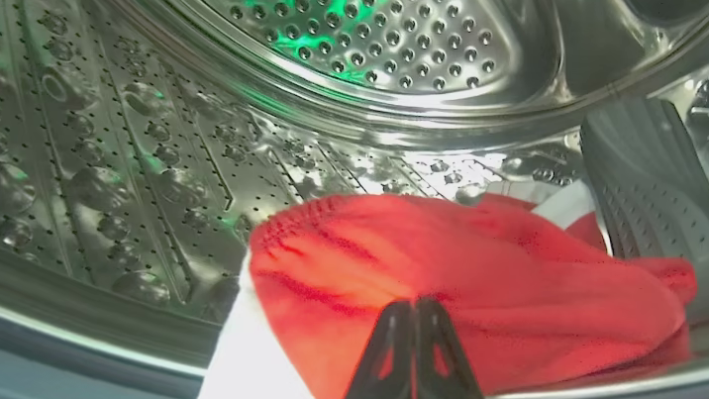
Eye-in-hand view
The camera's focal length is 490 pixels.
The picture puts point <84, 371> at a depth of 0.14 meters.
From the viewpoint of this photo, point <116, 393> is 0.14 meters away.
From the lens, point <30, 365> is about 0.14 meters away.
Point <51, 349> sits 0.14 meters from the camera.
